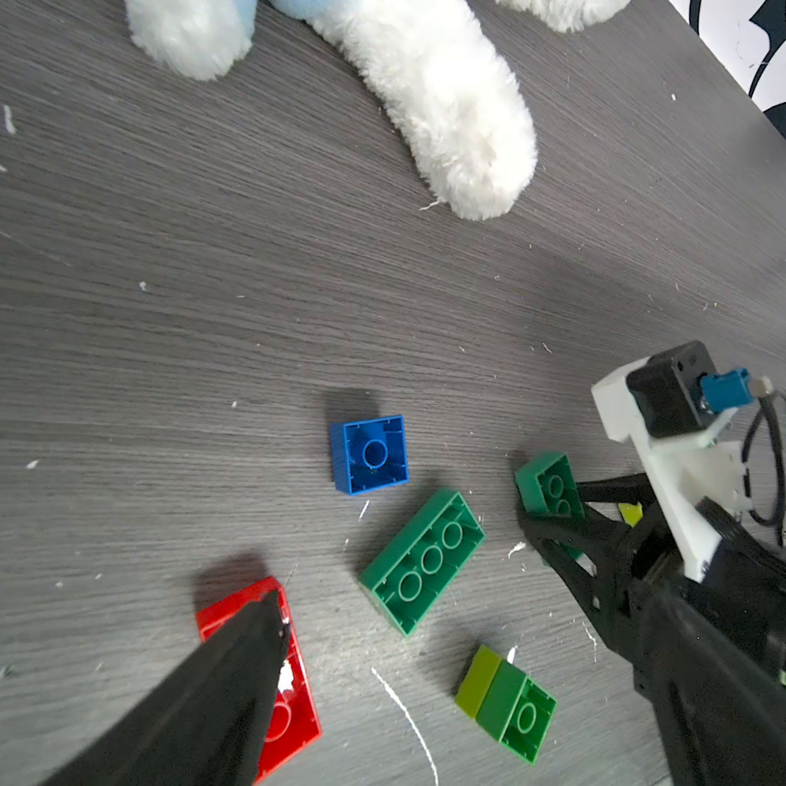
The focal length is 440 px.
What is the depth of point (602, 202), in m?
0.375
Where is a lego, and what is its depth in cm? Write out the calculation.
Location: (406, 577)
Opposite edges: (399, 534), (450, 581)
Size in pixels = sqrt((450 - 399)**2 + (581 - 534)**2) = 69 px
Actual size ~ 3.7 cm
Distance from the camera = focal length * actual size / size in pixels = 440 * 3.7 / 69 = 23.6 cm
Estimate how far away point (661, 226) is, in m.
0.428
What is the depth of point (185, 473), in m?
0.184
